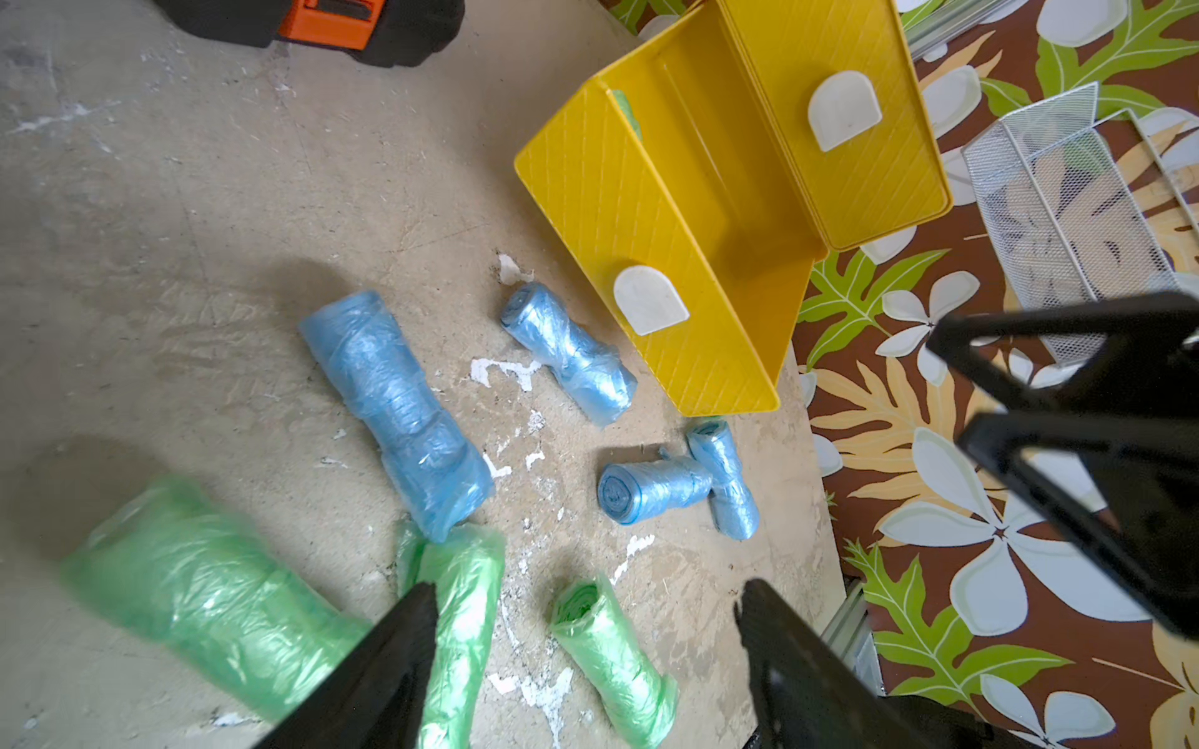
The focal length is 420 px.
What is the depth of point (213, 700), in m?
0.15
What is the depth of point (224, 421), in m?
0.17
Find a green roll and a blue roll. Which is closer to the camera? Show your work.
Green roll: pixel (172, 570), depth ~ 12.5 cm
Blue roll: pixel (434, 464), depth ~ 18.9 cm
Depths: 12.5 < 18.9
Answer: green roll
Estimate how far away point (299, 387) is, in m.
0.19
